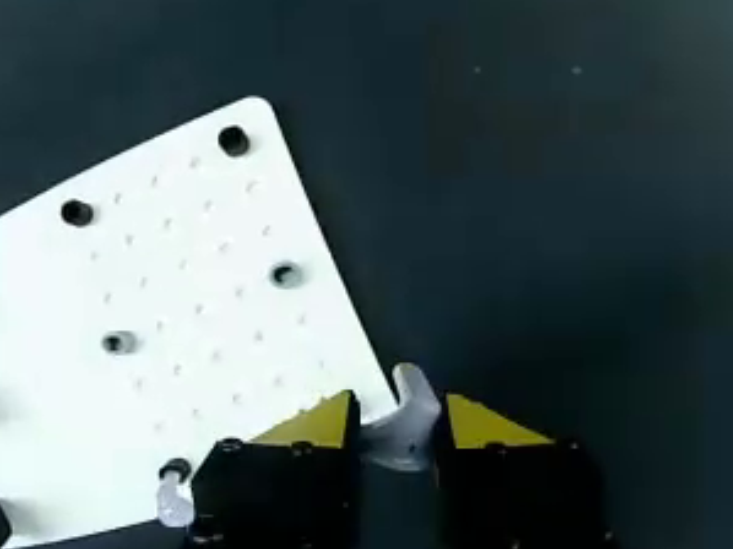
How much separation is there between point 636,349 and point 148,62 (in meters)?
0.276

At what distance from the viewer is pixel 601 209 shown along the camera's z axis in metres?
0.227

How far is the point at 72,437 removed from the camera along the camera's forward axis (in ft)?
0.678

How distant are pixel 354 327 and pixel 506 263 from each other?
0.073 meters

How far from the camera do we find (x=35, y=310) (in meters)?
0.208

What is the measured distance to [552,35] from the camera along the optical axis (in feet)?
0.755

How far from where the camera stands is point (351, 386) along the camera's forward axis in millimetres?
212

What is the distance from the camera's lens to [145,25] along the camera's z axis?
224mm

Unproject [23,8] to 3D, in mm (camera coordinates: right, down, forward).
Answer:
(-205, -144, 223)

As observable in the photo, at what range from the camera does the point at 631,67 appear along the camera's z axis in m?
0.231

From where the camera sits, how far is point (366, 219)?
223mm

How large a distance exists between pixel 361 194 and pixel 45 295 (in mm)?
156

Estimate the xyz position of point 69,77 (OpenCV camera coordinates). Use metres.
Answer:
(-0.156, -0.096, 0.222)

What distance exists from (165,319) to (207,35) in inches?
5.36
